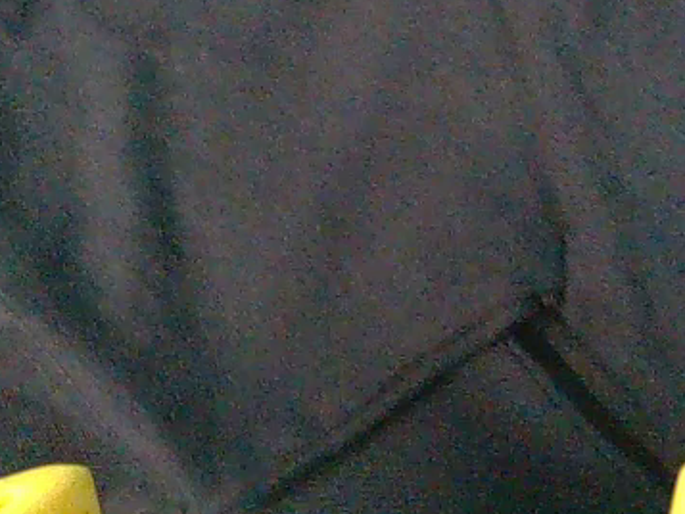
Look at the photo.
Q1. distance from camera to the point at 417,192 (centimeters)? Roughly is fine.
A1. 17 cm

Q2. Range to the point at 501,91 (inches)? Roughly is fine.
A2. 7 in

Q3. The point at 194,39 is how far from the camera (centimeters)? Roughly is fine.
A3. 20 cm

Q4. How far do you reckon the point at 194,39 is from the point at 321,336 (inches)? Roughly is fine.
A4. 3 in

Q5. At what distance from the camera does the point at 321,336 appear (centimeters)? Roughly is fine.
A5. 16 cm

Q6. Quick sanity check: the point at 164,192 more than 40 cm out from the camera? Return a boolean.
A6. false

